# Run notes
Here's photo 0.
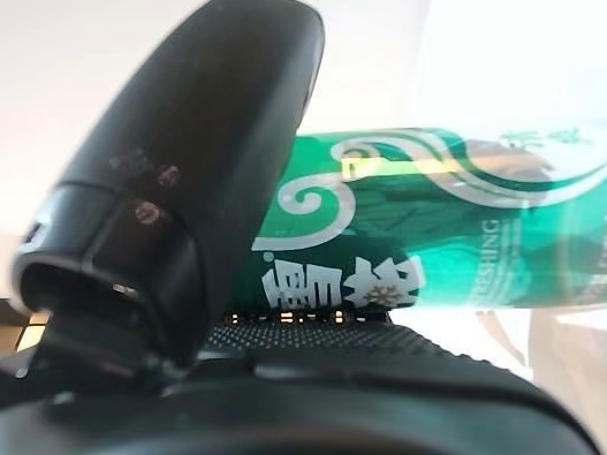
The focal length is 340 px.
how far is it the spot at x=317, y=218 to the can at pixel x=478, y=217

~3.8 cm

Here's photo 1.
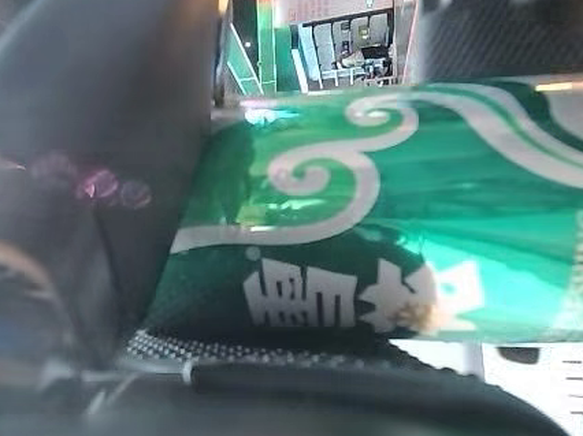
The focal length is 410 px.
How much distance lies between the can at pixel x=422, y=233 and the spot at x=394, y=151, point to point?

~1.6 cm

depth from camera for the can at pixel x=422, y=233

The depth is 7.9 cm.

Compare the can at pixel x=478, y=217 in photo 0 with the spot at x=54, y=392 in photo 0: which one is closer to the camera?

The spot at x=54, y=392 in photo 0.

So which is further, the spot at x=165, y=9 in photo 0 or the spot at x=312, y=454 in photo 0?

The spot at x=165, y=9 in photo 0 is farther.

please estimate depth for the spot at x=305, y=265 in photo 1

Approximately 7.7 cm.

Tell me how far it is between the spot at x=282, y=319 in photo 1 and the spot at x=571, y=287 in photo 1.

Somewhere around 5.1 cm.

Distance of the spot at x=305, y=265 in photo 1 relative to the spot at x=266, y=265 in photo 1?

About 0.7 cm, straight-line.

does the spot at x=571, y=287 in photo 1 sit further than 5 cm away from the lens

Yes

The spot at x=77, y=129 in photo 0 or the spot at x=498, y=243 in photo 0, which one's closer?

It's the spot at x=498, y=243 in photo 0.

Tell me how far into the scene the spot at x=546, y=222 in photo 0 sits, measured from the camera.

Close to 9.0 cm.

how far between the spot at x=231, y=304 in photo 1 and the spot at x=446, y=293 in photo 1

I'd say 3.9 cm.

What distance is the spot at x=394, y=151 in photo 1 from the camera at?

It's roughly 8.1 cm from the lens.

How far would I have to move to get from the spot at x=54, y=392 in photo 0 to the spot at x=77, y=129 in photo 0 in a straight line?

roughly 35.5 cm

